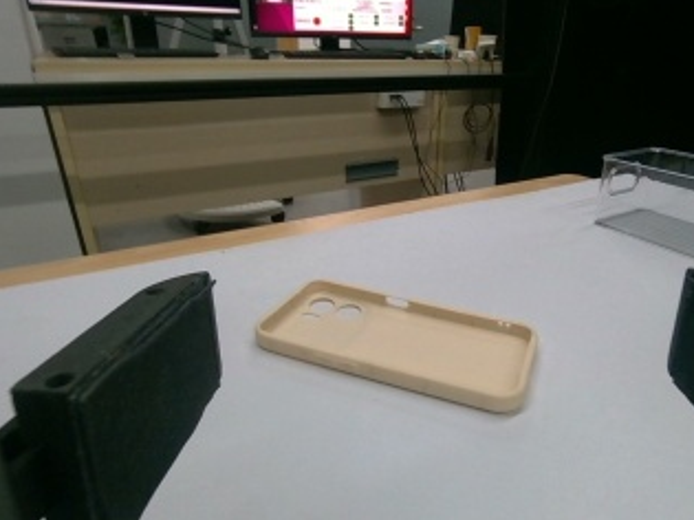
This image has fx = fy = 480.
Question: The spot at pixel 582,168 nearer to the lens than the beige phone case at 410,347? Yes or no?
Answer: no

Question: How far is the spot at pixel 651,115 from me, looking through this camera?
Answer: It's 1.19m away.

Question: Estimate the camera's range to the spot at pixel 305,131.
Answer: Looks like 1.53m.

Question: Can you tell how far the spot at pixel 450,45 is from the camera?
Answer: Estimated at 1.86m.

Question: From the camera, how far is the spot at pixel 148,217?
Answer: I'd say 1.45m.

